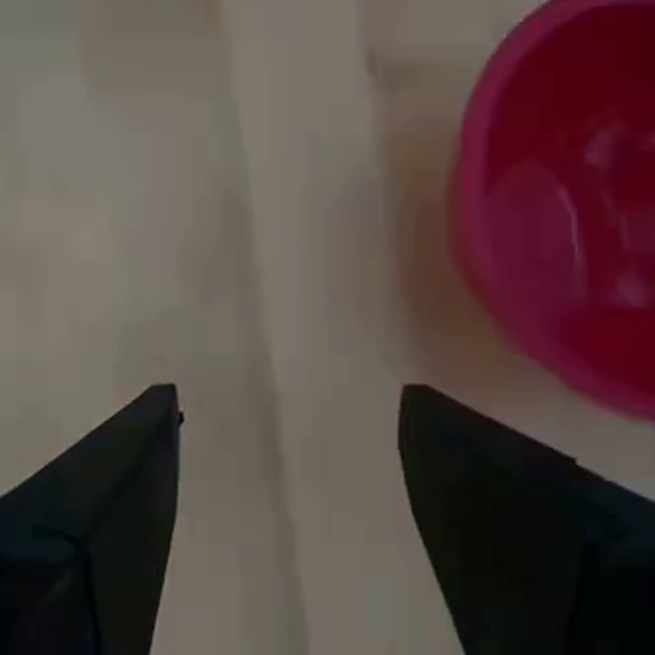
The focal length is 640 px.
Q: Gripper needs to face the small magenta pink bowl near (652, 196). What's the shift across and up/down?
Options: 12.3 cm to the right, then 1.7 cm up | 12.3 cm to the left, then 1.7 cm up
A: 12.3 cm to the right, then 1.7 cm up
Q: By how much should the gripper move forward to bring its tips level with the small magenta pink bowl?
Options: 6.7 cm | 11.1 cm
A: 11.1 cm
